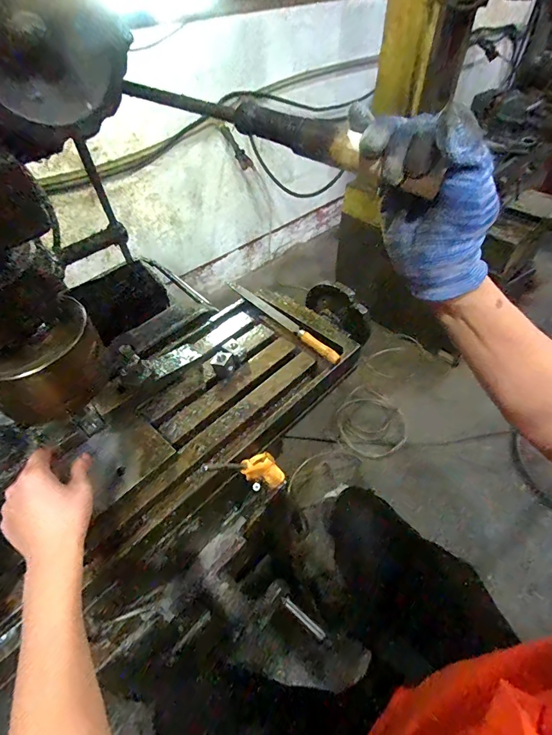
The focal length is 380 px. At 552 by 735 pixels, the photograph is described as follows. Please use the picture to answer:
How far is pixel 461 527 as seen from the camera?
1.266 meters

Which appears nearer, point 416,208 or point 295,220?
point 416,208

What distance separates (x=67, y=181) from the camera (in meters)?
1.333

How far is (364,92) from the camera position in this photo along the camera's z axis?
1.906 m

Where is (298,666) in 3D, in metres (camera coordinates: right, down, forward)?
(0.033, 0.432, 0.543)

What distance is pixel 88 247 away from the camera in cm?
37.1

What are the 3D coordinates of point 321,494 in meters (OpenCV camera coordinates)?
(0.143, 0.398, 1.175)

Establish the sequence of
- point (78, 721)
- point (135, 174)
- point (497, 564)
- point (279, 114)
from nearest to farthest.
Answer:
point (78, 721) < point (497, 564) < point (135, 174) < point (279, 114)

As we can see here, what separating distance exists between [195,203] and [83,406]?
153.4 centimetres

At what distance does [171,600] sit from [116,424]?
27.1 cm

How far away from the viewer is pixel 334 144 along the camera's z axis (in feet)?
0.870

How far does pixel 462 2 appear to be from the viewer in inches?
42.55

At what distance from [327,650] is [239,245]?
6.164 feet

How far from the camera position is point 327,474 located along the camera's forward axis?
4.060 feet

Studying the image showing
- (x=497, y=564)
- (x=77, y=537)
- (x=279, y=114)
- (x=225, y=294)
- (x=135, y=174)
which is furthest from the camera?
(x=225, y=294)

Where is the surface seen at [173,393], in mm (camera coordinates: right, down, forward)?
(-152, 39, 561)

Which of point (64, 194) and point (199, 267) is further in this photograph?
point (199, 267)

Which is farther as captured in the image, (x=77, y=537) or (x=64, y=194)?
(x=64, y=194)

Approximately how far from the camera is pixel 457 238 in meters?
0.244

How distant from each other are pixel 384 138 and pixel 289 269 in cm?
215.5

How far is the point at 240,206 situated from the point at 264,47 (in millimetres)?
621

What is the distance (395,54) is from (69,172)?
1202 mm

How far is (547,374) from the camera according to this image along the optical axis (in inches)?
12.28
